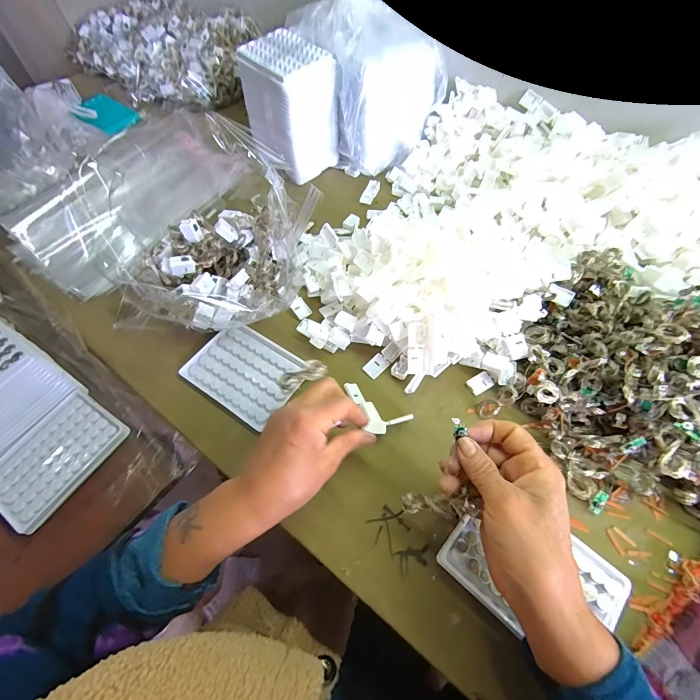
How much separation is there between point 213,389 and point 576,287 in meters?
0.443

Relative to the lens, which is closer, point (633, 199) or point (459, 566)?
point (459, 566)

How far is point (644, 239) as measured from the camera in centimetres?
46.8

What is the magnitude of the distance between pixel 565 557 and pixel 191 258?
17.72 inches

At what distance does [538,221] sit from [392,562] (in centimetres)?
47.2

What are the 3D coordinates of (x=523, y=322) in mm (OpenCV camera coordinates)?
(201, -32, 410)

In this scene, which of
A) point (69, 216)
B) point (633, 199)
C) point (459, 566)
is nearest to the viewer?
point (459, 566)

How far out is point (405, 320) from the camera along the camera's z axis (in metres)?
0.387

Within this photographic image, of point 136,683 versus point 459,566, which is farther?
point 459,566

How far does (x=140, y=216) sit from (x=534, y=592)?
62.4 cm

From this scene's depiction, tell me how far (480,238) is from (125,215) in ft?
1.683

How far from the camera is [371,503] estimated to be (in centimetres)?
34.0

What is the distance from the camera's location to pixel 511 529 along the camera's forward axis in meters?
0.224

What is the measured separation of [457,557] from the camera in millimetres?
305

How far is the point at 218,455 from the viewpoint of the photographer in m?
0.359

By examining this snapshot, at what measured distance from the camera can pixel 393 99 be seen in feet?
1.736

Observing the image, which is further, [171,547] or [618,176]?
[618,176]

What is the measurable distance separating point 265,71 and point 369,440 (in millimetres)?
511

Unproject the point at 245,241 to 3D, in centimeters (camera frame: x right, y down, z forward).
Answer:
(-13.6, -14.2, 45.9)

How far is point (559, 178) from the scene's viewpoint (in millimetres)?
505

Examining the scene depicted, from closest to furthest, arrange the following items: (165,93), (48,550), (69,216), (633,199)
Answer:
(48,550), (633,199), (69,216), (165,93)

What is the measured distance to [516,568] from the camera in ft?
0.723

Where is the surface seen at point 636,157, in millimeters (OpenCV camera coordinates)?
(378, -254, 466)
